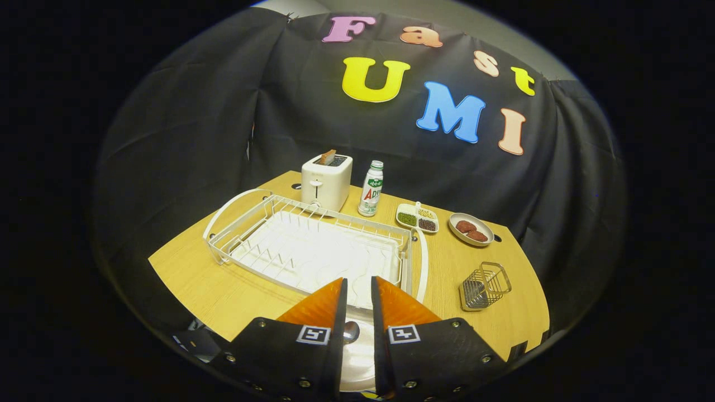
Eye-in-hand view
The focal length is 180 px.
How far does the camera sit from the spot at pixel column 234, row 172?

In this image, the depth of the spot at pixel column 234, row 172 is roughly 0.797 m.

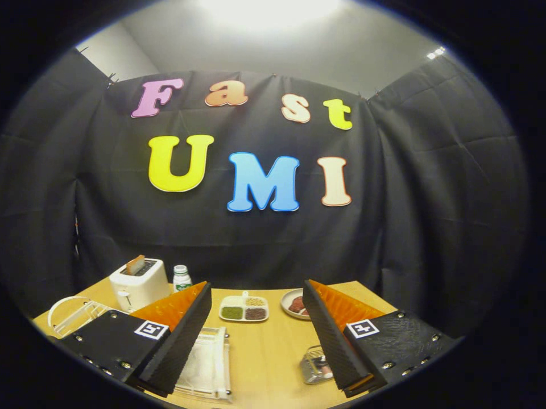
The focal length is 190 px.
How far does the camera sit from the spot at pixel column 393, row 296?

In this image, the depth of the spot at pixel column 393, row 296 is roughly 0.761 m.

